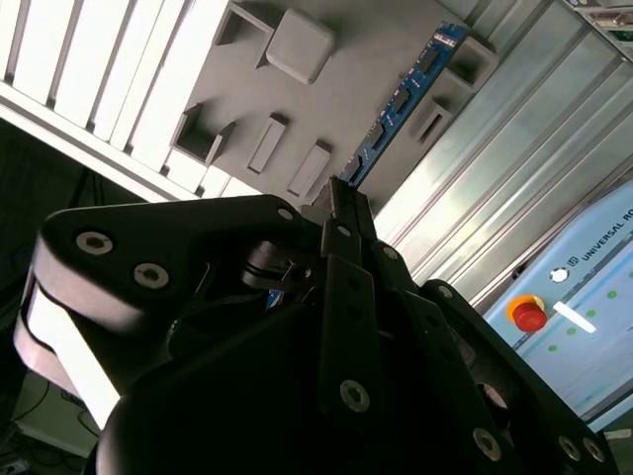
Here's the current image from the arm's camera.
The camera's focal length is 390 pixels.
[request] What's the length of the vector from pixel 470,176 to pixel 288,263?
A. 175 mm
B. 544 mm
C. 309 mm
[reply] C
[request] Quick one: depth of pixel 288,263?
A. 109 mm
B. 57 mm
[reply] A
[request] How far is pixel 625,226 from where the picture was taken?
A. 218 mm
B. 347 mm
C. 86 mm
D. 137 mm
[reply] B
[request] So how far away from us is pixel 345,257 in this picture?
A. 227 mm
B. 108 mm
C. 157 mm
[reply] B
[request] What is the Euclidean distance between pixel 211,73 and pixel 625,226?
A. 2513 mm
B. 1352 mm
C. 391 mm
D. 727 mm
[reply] C
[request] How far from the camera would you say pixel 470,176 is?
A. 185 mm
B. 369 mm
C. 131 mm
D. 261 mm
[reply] B
